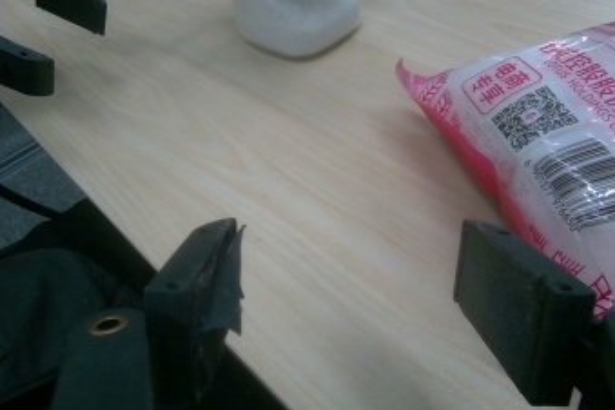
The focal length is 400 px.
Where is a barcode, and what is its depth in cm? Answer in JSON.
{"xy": [595, 195], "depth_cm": 11.6}
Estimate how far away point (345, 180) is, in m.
0.190
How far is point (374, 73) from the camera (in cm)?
24.0
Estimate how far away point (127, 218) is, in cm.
19.0
